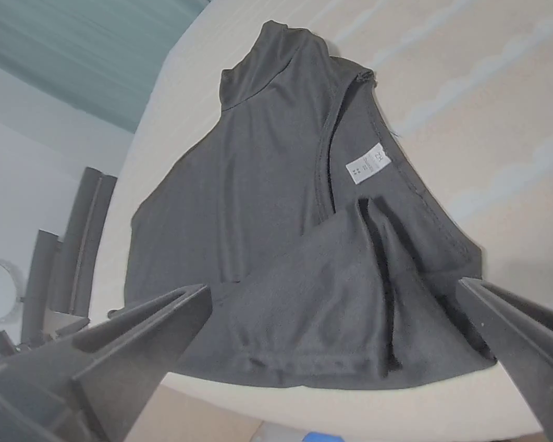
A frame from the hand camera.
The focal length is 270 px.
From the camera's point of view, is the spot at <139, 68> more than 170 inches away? nope
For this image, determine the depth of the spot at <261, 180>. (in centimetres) 27.7 centimetres
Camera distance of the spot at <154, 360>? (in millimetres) 75 millimetres
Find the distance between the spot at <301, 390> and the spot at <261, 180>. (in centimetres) 19.1 centimetres
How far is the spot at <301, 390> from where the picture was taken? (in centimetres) 19.6 centimetres
